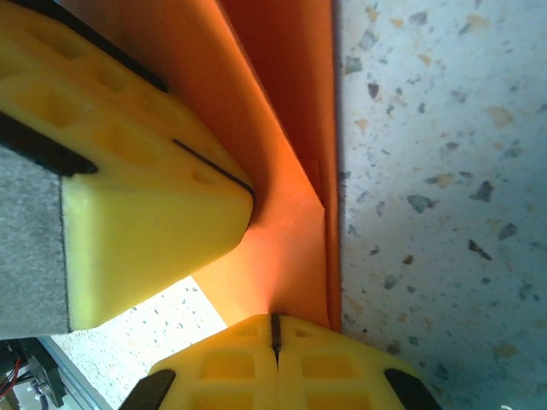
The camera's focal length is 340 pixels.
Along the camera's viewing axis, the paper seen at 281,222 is 7.6 cm out.
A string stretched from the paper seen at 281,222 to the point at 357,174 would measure 2.1 cm.
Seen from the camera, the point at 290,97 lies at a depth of 6.5 cm.
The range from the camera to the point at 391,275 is 6.7 cm.
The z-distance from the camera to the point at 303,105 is 6.4 cm.
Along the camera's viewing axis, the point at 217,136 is 8.0 cm out.
